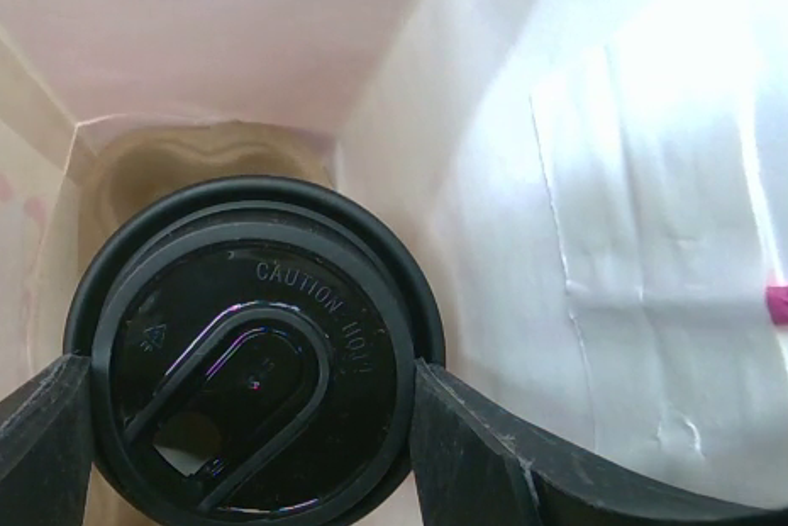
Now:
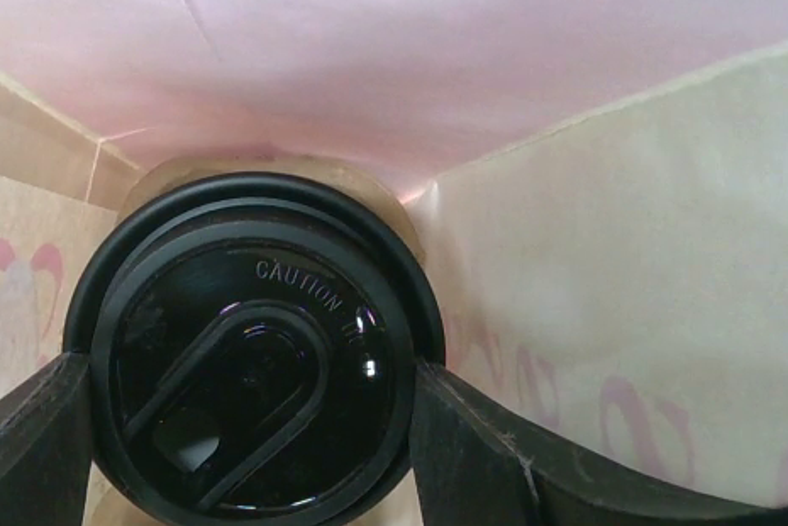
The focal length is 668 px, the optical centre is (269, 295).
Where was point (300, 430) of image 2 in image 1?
moved
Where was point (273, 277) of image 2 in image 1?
moved
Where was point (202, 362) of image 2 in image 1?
moved
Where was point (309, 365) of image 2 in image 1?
moved
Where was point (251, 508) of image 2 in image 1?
moved
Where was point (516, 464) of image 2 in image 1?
on the gripper
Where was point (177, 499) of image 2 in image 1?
moved
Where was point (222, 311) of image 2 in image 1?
moved
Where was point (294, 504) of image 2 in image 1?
moved
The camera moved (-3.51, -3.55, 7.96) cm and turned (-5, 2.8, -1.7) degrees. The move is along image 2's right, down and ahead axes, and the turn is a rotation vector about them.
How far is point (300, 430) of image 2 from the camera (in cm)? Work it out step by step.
Same point in image 1: it moved, so can't triangulate
Depth by eye ~ 14.3 cm
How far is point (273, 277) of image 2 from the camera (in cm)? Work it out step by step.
Same point in image 1: it moved, so can't triangulate
Depth by eye ~ 14.0 cm
